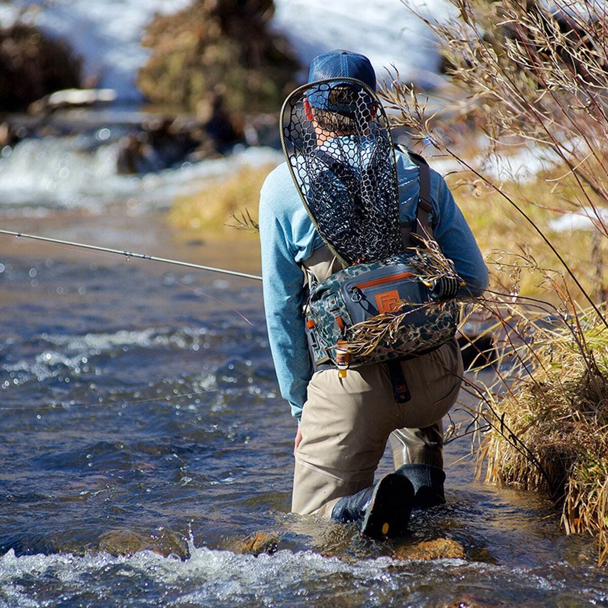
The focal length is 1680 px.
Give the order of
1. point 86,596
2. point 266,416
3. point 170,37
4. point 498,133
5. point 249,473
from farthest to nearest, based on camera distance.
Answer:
1. point 170,37
2. point 266,416
3. point 249,473
4. point 498,133
5. point 86,596

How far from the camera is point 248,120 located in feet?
125

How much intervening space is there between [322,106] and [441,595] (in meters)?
1.67

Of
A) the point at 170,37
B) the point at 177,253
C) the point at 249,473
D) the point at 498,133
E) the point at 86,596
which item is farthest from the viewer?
the point at 170,37

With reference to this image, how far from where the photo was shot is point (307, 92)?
5.72 m

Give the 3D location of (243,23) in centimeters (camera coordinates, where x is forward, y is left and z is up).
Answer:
(4728, 170, 788)

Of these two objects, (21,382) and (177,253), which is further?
(177,253)

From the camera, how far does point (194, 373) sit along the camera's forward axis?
1161 centimetres

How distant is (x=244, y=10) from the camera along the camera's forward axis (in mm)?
47500

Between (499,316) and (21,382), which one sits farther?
(21,382)

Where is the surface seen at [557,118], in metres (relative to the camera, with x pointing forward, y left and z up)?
(8.84, -1.33, 0.98)

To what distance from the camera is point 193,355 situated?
1252cm

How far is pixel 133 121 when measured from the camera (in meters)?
37.9

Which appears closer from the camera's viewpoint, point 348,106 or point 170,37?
point 348,106

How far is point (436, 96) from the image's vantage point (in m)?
8.73

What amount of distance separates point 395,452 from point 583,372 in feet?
2.69

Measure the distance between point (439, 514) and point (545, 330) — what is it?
1.18 m

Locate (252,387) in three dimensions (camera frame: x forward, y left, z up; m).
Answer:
(11.01, 0.34, -0.55)

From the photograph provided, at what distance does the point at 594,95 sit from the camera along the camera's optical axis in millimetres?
6156

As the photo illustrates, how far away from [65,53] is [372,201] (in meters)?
43.0

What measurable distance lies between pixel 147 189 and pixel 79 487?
85.2ft

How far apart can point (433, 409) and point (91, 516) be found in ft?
5.78

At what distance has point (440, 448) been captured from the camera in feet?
21.9
